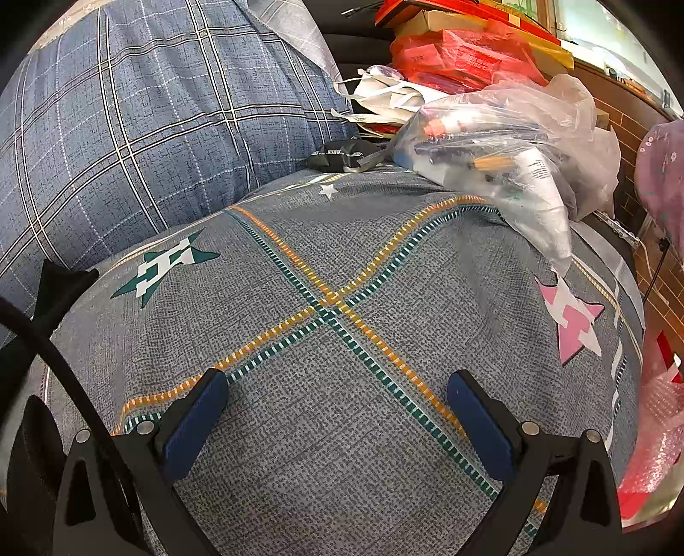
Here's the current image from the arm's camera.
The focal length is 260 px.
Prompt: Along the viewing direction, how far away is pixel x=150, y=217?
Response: It's 10.6 inches away.

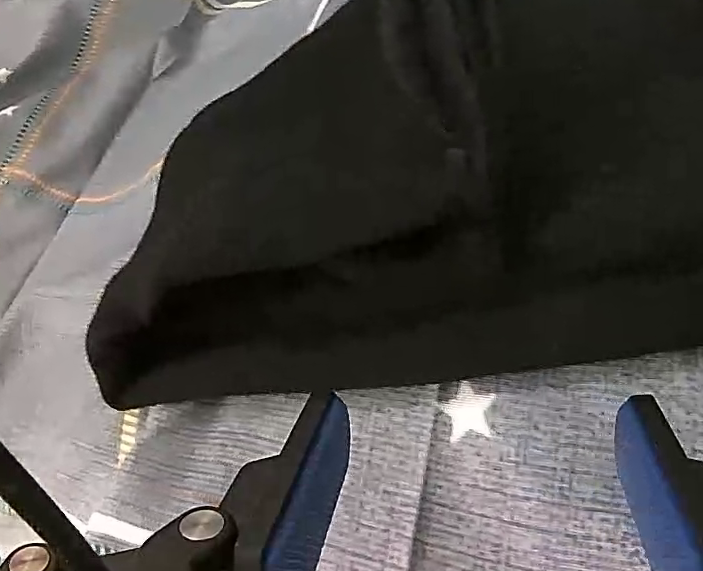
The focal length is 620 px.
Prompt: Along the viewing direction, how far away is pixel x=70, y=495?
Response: It's 9.0 inches away.

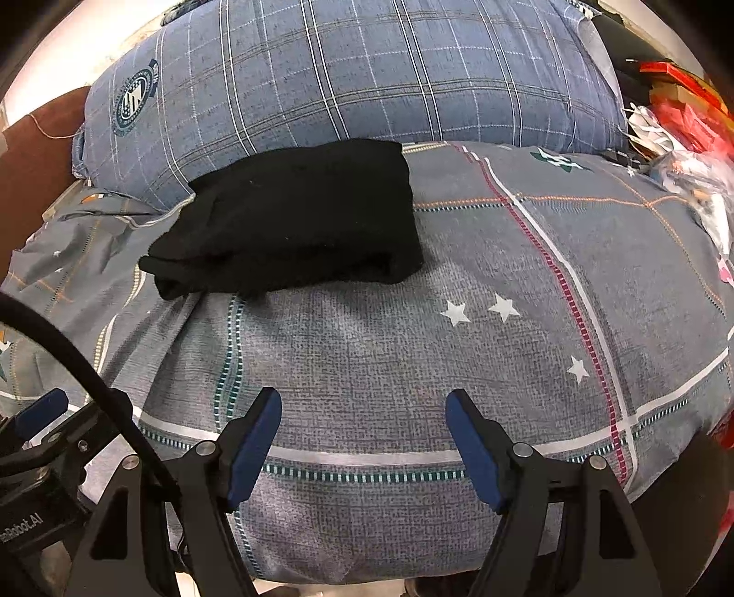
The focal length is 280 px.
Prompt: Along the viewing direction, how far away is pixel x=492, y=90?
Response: It's 13.2 inches away.

